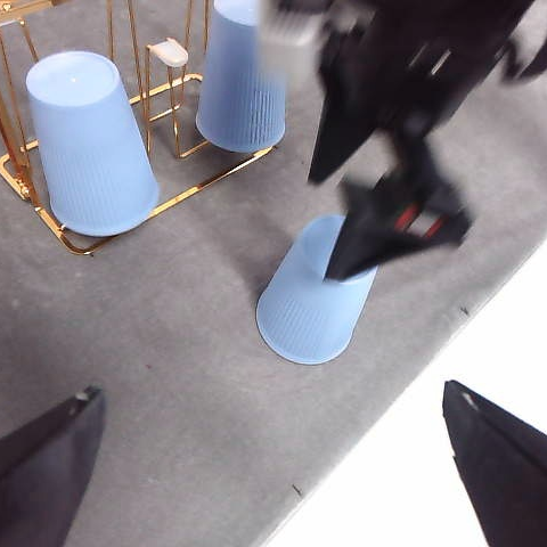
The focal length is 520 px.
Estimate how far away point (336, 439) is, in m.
0.39
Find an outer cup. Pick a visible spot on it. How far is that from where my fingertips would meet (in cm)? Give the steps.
Where the fingertips would meet: pixel (279, 398), depth: about 12.3 cm
Outer cup: pixel (100, 181), depth: about 35.3 cm
Forward = object depth - fingertip depth = 35.3 - 12.3 = 23.0 cm
Right of the fingertips: about -12.0 cm
Down from the fingertips: about -9.3 cm
Distance = sqrt(forward^2 + right^2 + down^2) = sqrt(23.0^2 + (-12.0)^2 + (-9.3)^2) = 27.6 cm
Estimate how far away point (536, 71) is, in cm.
28.7
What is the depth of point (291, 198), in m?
0.51
